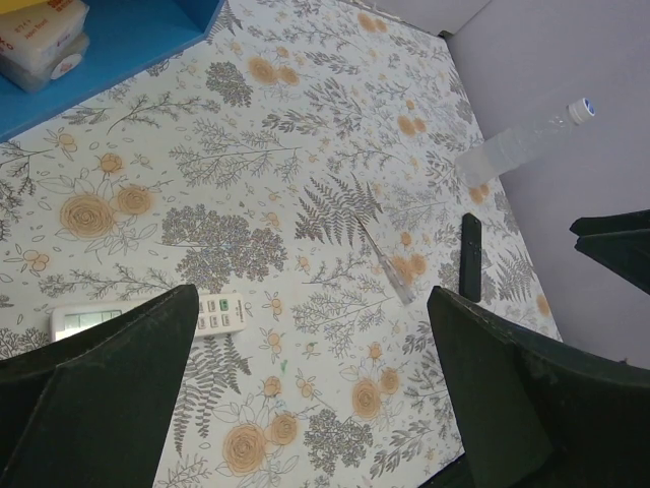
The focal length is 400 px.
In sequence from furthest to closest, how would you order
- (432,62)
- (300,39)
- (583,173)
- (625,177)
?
(432,62) → (583,173) → (625,177) → (300,39)

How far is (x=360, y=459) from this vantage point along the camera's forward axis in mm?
403

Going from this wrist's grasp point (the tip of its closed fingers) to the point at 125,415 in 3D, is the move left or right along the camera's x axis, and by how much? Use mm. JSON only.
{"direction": "left", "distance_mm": 45}

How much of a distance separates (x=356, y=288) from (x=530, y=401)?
0.396m

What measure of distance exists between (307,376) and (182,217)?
0.198m

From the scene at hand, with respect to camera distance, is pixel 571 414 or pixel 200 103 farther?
pixel 200 103

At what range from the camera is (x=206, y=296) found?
34.6cm

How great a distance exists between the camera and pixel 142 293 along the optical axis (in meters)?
0.335

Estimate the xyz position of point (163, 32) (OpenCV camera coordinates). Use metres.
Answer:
(-0.164, -0.229, 0.419)

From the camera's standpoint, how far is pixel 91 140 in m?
0.351

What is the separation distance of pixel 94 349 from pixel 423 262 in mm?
517

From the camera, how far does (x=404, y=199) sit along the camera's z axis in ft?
1.915

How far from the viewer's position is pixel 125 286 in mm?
328

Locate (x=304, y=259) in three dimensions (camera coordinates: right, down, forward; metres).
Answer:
(-0.014, 0.013, 0.444)

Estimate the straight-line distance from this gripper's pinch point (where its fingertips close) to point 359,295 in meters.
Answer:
0.330

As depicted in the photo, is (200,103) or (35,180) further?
(200,103)

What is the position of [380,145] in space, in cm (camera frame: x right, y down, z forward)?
(9.4, -15.1, 59.2)

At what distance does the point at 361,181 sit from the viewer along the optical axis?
54.1 cm

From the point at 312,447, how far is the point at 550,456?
1.126 ft

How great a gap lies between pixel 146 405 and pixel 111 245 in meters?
0.263

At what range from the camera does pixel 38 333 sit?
284mm

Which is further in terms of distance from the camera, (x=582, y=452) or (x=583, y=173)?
(x=583, y=173)

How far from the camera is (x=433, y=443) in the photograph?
0.466m

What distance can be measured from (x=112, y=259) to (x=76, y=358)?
0.278m

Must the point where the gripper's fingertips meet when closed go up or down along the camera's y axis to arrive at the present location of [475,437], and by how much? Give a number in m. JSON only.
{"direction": "down", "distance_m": 0.033}

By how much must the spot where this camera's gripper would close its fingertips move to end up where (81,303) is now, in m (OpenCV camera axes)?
(-0.181, 0.025, 0.157)

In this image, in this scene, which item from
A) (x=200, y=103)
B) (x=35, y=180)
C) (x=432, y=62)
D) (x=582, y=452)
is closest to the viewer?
(x=582, y=452)
